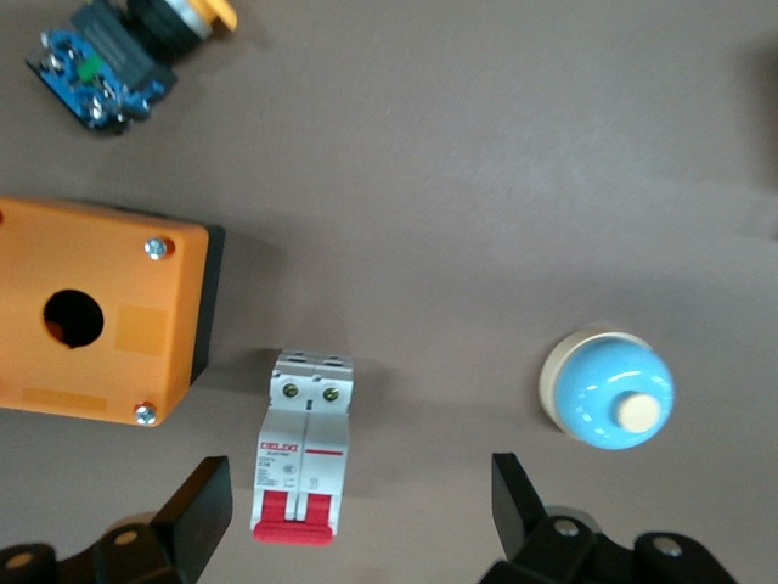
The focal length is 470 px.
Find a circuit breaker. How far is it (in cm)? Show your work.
Location: (300, 449)
Endpoints: (292, 544), (313, 354)
Size in the image = √((313 − 292)² + (544 − 354)²) = 191 px
Physical size ≈ 8.2 cm
Distance from the camera = focal length × physical size / size in the image = 470 × 8.2 / 191 = 20.2 cm
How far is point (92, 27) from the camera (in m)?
0.180
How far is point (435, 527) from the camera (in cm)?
27.0
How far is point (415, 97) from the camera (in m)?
0.226
